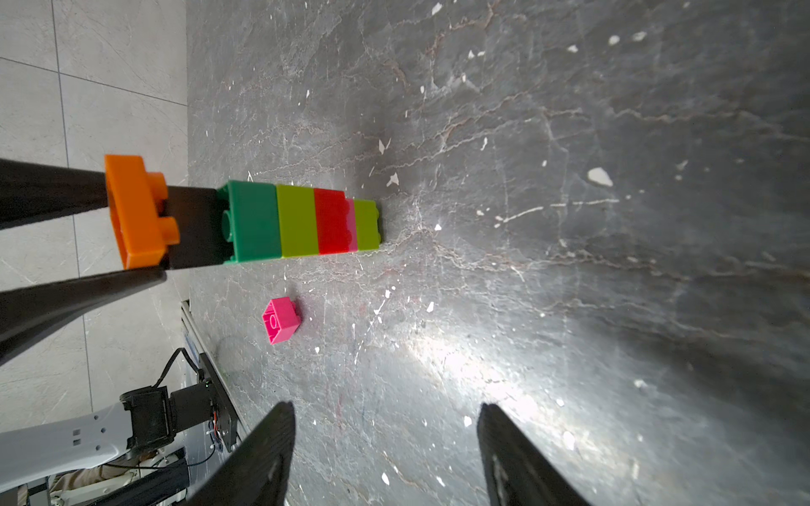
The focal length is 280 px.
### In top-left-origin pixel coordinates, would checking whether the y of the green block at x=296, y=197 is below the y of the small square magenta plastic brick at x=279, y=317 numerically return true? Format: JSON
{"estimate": "yes"}

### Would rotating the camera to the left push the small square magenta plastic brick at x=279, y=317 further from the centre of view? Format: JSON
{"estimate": "no"}

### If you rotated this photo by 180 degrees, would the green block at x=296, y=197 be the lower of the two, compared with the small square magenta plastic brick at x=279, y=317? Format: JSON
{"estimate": "yes"}

